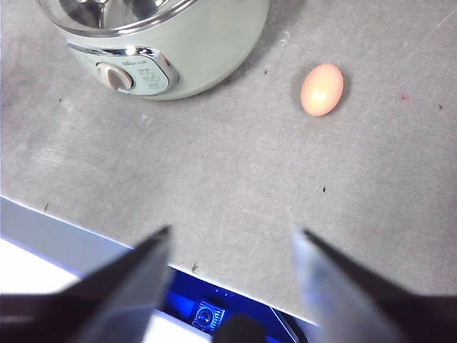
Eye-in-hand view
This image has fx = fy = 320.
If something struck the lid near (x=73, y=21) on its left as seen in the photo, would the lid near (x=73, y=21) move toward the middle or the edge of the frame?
the middle
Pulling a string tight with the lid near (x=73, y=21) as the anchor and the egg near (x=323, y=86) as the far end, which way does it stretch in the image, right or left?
right
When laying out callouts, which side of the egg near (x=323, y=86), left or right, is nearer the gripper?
left
